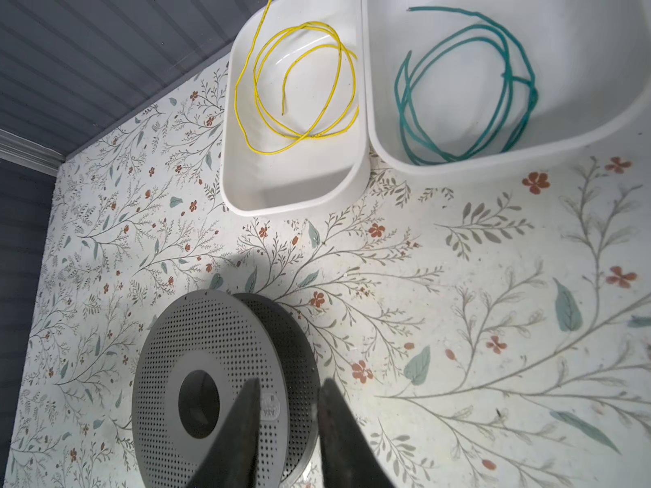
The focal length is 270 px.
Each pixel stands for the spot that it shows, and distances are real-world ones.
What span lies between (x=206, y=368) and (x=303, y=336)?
10.0 centimetres

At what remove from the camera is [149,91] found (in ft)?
1.721

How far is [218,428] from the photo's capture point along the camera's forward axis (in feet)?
0.773

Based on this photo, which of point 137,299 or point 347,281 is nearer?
point 347,281

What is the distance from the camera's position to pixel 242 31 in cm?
32.8

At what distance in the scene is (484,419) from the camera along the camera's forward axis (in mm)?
225

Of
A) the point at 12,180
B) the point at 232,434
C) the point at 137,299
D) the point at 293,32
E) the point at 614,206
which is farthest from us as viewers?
the point at 12,180

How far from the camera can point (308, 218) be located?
314mm

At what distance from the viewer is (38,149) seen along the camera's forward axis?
60.7 centimetres

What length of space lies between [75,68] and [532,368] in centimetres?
76.3

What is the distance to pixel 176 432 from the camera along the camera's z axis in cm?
25.0

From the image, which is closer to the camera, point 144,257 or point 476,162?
point 476,162

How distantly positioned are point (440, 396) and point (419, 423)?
0.028 metres

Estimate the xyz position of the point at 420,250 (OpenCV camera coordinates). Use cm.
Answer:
(8.4, 0.5, 26.4)

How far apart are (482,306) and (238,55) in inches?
14.95

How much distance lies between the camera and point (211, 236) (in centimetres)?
36.8

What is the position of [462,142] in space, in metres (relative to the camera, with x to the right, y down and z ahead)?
(0.121, -0.087, 0.264)

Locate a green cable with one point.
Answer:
(402, 106)
